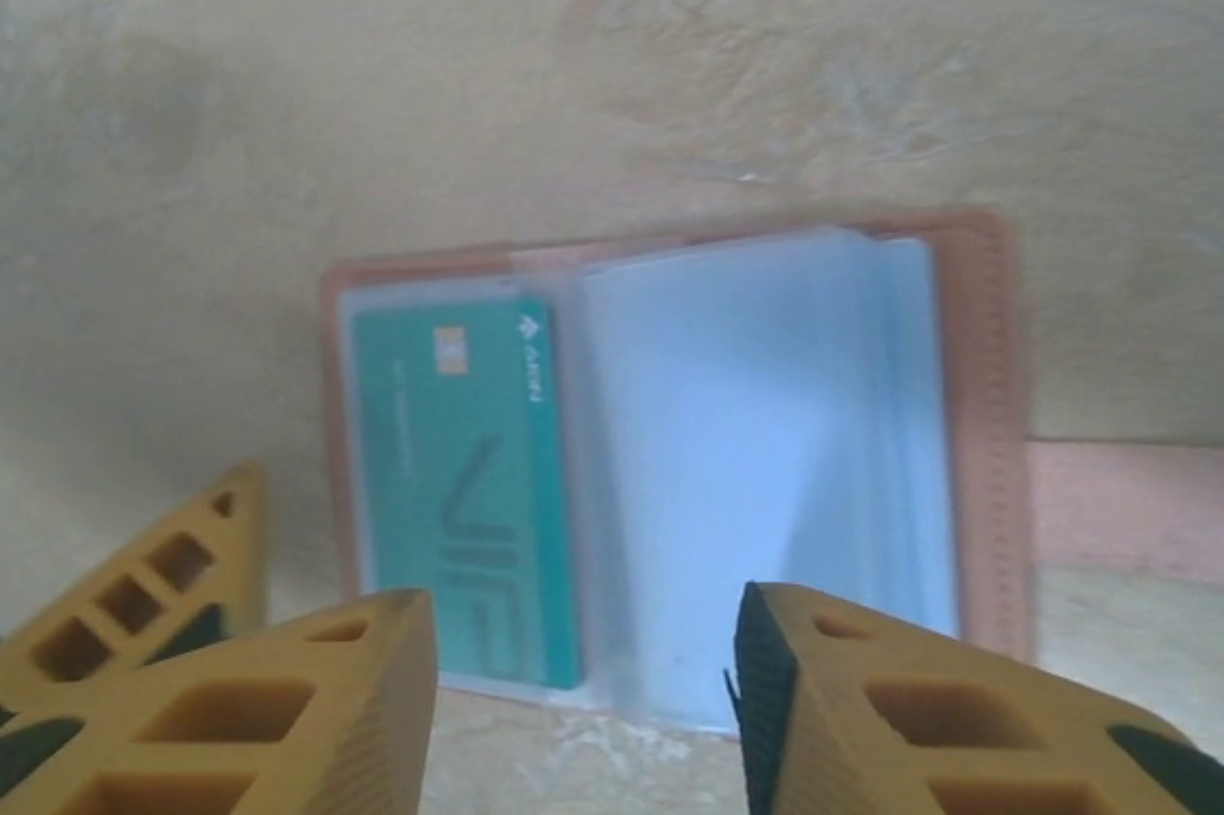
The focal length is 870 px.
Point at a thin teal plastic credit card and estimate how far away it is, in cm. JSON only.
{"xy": [471, 495], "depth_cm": 19.5}
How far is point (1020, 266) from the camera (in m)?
0.15
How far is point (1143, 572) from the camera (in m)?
0.14
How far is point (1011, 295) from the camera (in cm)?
15.0
